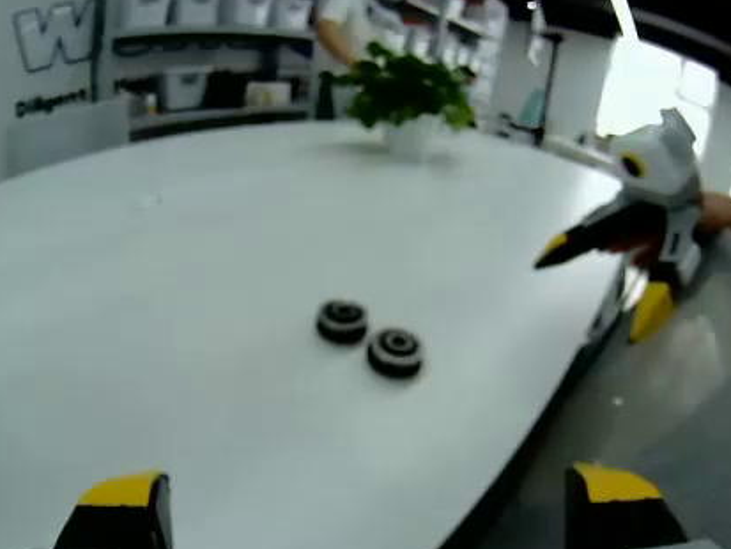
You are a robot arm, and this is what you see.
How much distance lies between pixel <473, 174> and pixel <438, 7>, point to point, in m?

About 3.144 meters apart.

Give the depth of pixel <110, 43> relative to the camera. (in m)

I'd estimate 1.362 meters.

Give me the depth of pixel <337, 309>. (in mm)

Roughly 307 millimeters from the viewpoint.

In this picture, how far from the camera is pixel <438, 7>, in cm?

295.5 centimeters from the camera.

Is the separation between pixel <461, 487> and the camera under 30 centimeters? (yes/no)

yes

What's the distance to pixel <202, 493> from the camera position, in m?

Maybe 0.172 meters.

